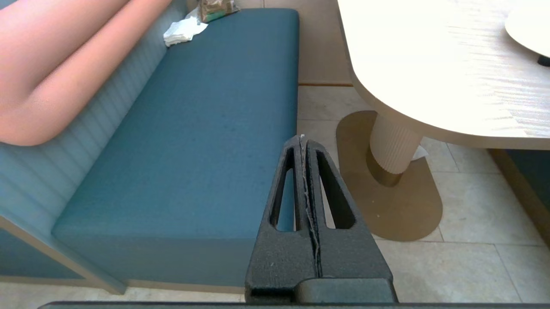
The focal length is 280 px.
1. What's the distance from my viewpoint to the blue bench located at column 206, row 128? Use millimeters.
Looking through the camera, the blue bench located at column 206, row 128 is about 757mm away.
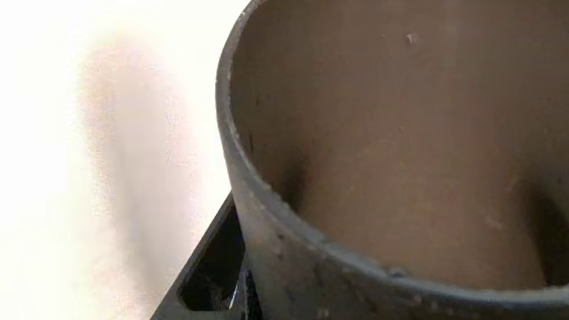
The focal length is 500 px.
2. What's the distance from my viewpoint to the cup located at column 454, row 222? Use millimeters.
Looking through the camera, the cup located at column 454, row 222 is about 124mm away.
